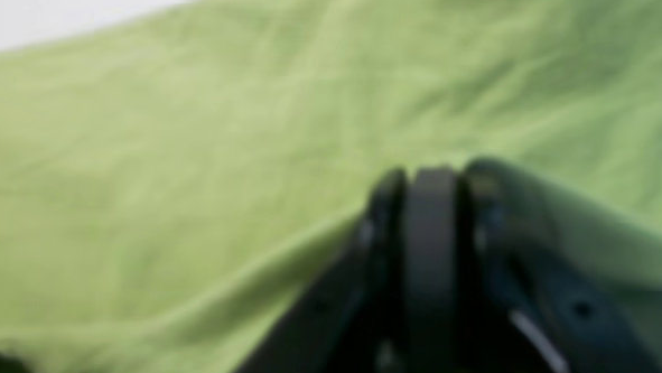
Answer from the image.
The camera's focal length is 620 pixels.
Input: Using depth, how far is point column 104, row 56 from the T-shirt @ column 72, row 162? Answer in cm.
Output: 6.5 cm
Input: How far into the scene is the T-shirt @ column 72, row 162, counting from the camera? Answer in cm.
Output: 33.4 cm
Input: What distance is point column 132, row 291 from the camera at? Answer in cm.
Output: 27.9 cm
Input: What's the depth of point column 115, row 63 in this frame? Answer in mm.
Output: 358 mm
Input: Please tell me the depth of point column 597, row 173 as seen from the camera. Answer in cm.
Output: 21.8 cm
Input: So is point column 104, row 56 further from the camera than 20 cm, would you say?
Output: yes
